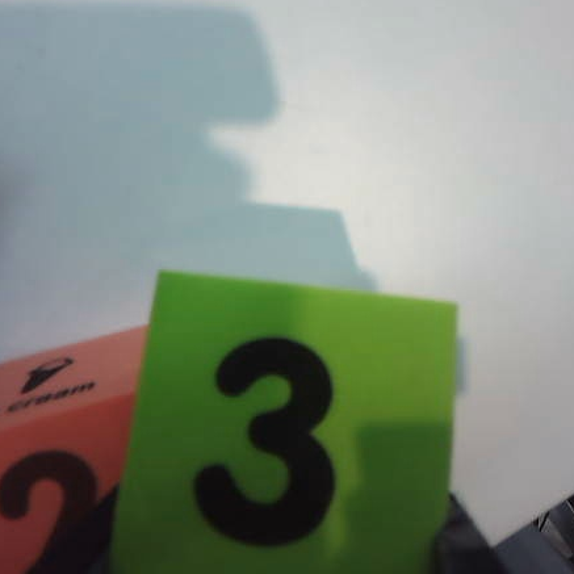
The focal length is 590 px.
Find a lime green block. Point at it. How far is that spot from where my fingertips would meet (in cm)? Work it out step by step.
Where the fingertips would meet: pixel (282, 499), depth ≈ 9.5 cm
Lime green block: pixel (293, 428), depth ≈ 8.9 cm
Forward = object depth - fingertip depth = 8.9 - 9.5 = -0.6 cm
Right of the fingertips ≈ 0.2 cm
Down from the fingertips ≈ -1.3 cm
Distance = √(forward² + right² + down²) = √((-0.6)² + 0.2² + (-1.3)²) = 1.4 cm
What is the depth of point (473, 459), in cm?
19.2
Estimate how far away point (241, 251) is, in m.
0.17
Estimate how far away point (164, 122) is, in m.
0.16
